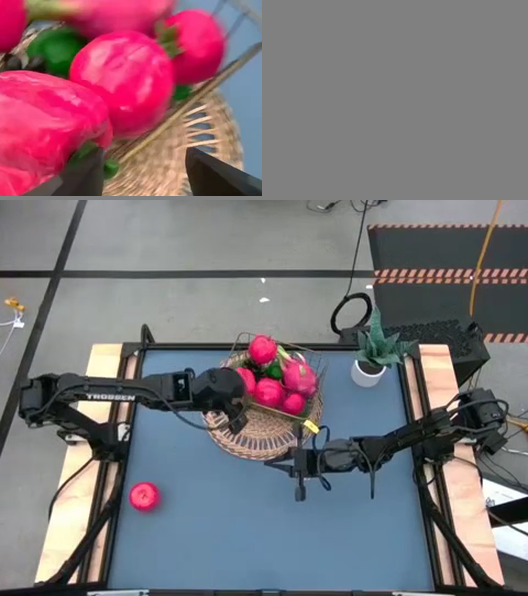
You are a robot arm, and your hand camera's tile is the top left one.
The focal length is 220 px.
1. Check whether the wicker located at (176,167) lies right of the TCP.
yes
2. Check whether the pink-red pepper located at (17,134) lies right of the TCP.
no
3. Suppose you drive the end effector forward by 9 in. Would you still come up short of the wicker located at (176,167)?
no
